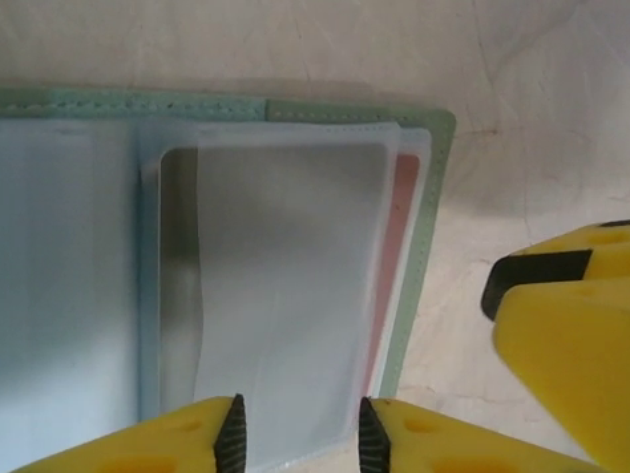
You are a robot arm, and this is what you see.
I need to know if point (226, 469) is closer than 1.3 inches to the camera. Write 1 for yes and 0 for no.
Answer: 0
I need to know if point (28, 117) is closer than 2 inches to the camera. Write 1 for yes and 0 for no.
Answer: 0
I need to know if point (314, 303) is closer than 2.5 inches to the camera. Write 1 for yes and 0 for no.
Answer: 0
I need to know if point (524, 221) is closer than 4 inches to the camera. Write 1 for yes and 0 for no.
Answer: 0
